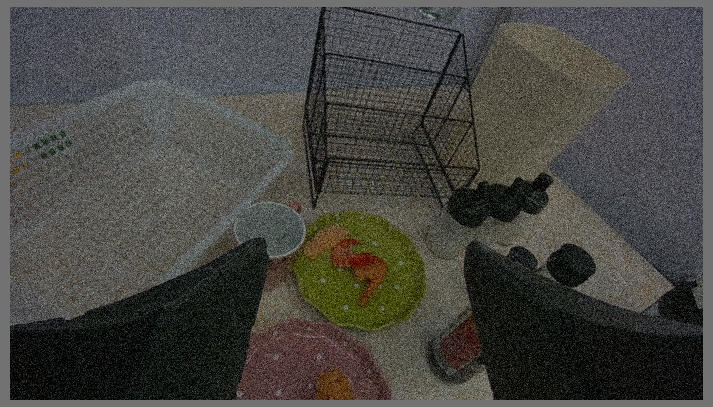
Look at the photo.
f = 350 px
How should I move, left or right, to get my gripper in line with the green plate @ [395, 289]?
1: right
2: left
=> 1
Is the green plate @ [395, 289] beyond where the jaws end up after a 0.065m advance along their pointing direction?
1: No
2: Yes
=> 2
